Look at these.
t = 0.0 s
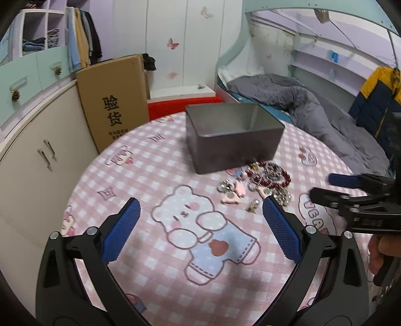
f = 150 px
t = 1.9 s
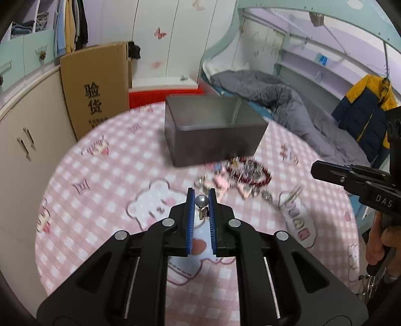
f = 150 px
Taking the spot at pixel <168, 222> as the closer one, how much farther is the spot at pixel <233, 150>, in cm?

Roughly 15.4 cm.

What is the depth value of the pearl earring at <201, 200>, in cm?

It's roughly 11.6 cm from the lens.

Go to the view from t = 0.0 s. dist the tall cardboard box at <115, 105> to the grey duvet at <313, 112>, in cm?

It comes to 126.4 cm.

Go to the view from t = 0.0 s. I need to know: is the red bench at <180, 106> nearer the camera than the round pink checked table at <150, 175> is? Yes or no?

no

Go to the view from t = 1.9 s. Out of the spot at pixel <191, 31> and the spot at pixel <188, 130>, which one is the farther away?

The spot at pixel <191, 31> is farther.

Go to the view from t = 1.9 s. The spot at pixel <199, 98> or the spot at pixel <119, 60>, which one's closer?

The spot at pixel <199, 98>, by the look of it.

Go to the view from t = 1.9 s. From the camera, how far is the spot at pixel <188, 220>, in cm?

8.3 cm from the camera.

